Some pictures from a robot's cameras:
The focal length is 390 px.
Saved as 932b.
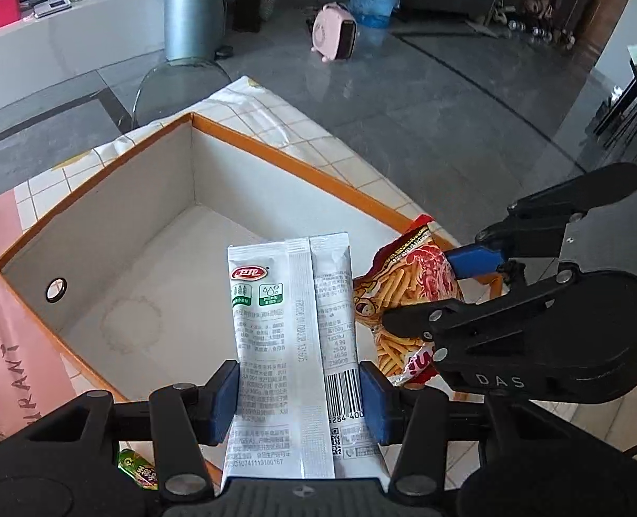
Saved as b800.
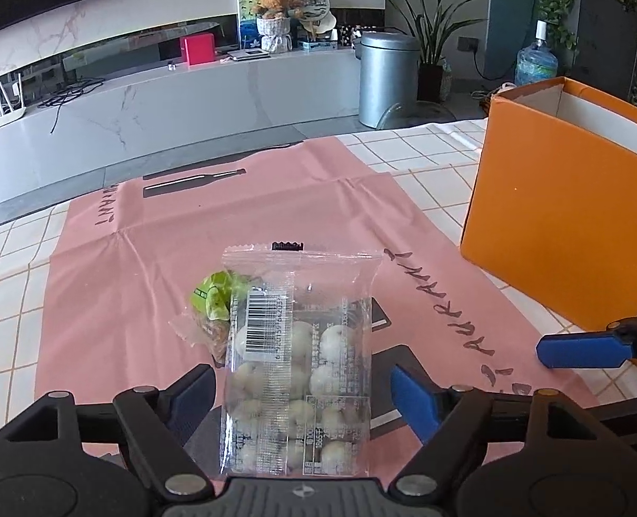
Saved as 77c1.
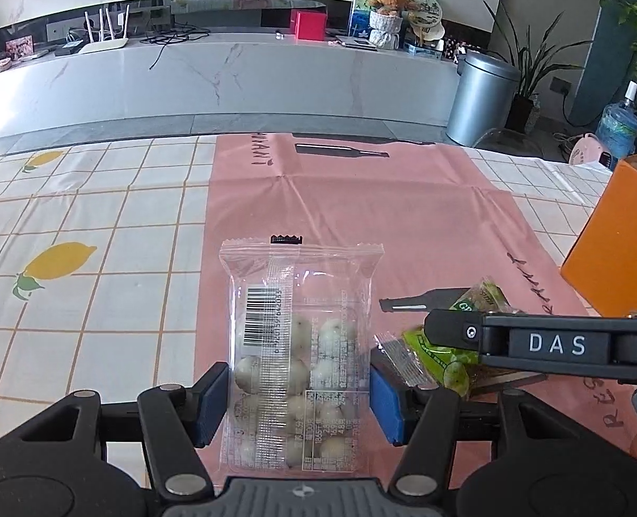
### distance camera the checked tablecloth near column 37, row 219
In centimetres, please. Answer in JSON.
{"estimate_cm": 25.6}

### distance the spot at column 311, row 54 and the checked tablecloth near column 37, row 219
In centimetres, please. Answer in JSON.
{"estimate_cm": 137.3}

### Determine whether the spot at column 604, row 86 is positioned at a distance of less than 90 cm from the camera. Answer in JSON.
{"estimate": false}

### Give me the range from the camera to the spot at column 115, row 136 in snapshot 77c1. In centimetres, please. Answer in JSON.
{"estimate_cm": 126.9}

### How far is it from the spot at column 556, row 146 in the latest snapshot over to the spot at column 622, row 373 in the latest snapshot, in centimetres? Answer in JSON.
{"estimate_cm": 220.2}

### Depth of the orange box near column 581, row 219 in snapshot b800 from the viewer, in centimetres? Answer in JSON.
{"estimate_cm": 18.2}

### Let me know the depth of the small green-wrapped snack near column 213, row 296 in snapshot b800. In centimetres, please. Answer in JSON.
{"estimate_cm": 17.0}

